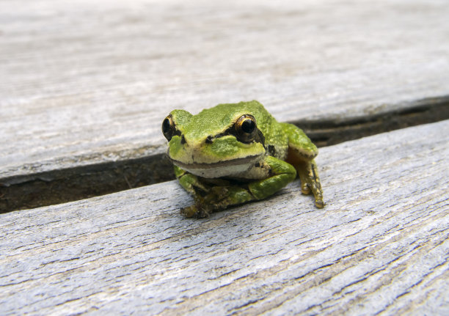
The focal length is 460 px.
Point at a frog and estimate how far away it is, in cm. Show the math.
Location: (238, 156)
Opposite edges: (167, 149), (315, 163)
Span in pixels = √((315 - 167)² + (163 - 149)²) = 149 px
Physical span ≈ 2.3 cm
Distance = focal length · physical span / span in pixels = 460 · 2.3 / 149 = 7.1 cm
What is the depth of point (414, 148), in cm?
8.3
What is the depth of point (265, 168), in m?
0.076
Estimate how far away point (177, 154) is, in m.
0.066
